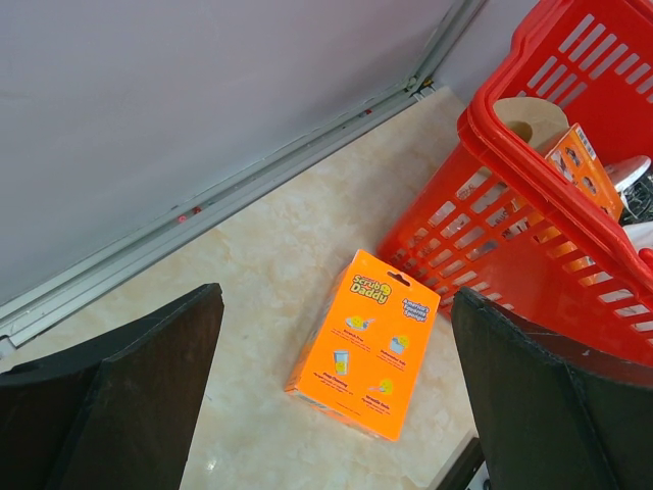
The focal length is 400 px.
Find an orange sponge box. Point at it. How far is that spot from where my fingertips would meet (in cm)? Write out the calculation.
Where the fingertips would meet: at (334, 297), depth ≈ 14.9 cm
Orange sponge box: at (357, 368), depth ≈ 35.5 cm
Ahead = object depth - fingertip depth = 35.5 - 14.9 = 20.6 cm
Right of the fingertips ≈ 2.2 cm
Down from the fingertips ≈ 9.0 cm
Distance = sqrt(ahead^2 + right^2 + down^2) = sqrt(20.6^2 + 2.2^2 + 9.0^2) = 22.6 cm
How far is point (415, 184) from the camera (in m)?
0.52
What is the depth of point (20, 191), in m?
0.28
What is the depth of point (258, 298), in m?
0.39
